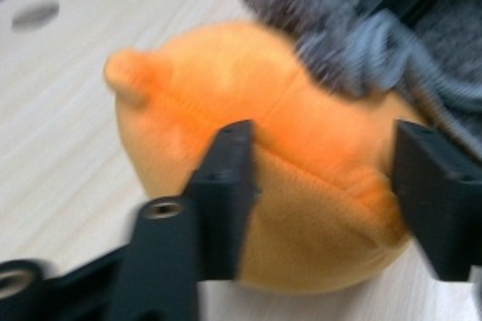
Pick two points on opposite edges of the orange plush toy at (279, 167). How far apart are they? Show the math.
True size ~ 9.4 cm
Endpoints: (105, 72), (408, 237)
Apparent size = sqrt((408 - 105)**2 + (237 - 72)**2) = 345 px
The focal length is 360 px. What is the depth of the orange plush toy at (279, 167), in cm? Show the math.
Distance from the camera = focal length * true size / apparent size = 360 * 9.4 / 345 = 9.8 cm
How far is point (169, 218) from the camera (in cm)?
6.2
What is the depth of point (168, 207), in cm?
6.6
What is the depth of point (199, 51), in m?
0.105
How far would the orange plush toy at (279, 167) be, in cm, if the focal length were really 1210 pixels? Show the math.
Distance from the camera = focal length * true size / apparent size = 1210 * 9.4 / 345 = 33.0 cm
